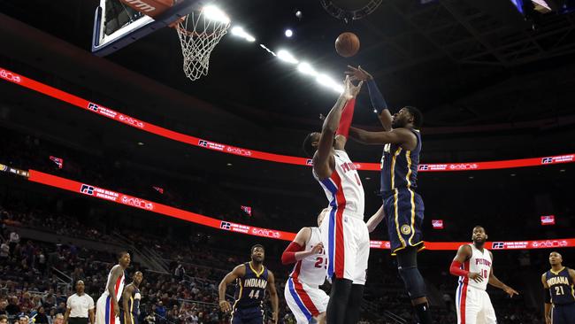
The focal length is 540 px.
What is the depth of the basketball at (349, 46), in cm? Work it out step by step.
Edge pixels: (346, 31), (346, 57)
True span ~ 29.0 cm
Span in pixels = 57 - 31 = 26 px
Distance from the camera = focal length * true span / span in pixels = 540 * 29.0 / 26 = 602.3 cm
